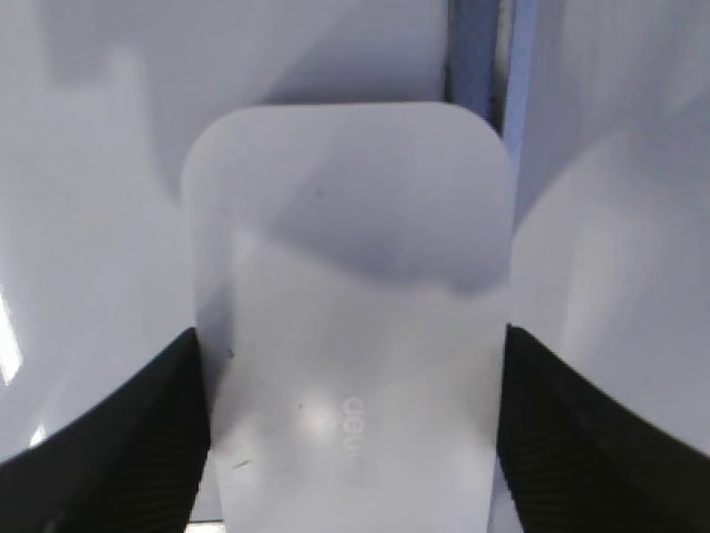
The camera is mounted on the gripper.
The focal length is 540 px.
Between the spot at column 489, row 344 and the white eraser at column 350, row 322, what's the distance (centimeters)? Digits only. 2.8
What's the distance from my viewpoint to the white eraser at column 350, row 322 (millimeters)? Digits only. 106
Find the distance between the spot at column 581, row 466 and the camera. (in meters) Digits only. 0.076
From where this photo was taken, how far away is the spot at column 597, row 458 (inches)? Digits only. 2.8
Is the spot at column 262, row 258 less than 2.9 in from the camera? no
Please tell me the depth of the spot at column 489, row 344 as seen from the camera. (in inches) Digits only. 4.3
